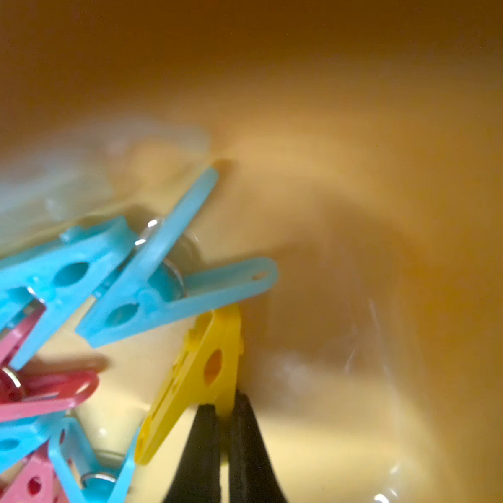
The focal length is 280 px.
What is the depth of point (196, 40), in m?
0.06
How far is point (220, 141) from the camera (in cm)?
7.0
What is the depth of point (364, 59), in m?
0.06
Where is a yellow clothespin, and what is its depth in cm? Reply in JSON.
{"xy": [202, 378], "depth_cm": 7.9}
